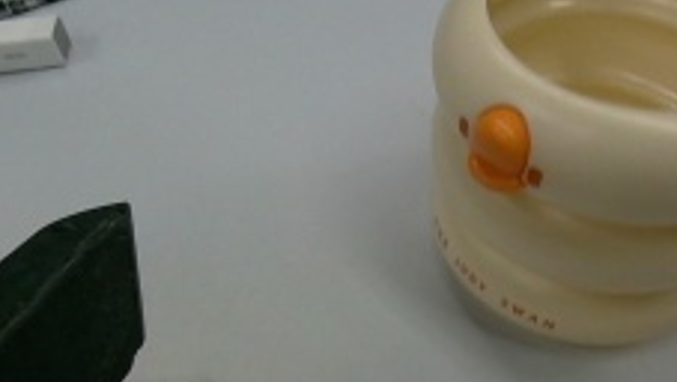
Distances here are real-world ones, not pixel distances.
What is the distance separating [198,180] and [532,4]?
0.149 metres

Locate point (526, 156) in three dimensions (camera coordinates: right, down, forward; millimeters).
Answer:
(43, -8, 148)

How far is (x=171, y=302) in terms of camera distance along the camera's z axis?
23.6 centimetres

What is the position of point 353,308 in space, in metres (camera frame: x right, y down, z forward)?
(0.005, 0.041, 0.226)

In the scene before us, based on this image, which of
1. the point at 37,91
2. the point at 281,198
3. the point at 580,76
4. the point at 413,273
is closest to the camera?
the point at 580,76

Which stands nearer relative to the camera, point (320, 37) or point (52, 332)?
point (52, 332)

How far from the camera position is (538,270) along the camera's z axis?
179 millimetres

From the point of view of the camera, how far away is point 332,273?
0.236m

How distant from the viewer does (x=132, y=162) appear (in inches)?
11.10

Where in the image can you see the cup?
[627, 129]

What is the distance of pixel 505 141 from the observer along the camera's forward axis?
148 mm

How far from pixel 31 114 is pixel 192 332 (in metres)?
0.152

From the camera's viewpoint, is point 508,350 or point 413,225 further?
point 413,225

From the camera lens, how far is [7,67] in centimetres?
32.5

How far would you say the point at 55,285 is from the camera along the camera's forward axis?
7.2 cm

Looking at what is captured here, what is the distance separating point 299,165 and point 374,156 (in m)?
0.031

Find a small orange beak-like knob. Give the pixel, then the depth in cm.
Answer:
[502, 147], 14.9 cm

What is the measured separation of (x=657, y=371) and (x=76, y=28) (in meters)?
0.318

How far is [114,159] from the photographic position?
11.22 inches
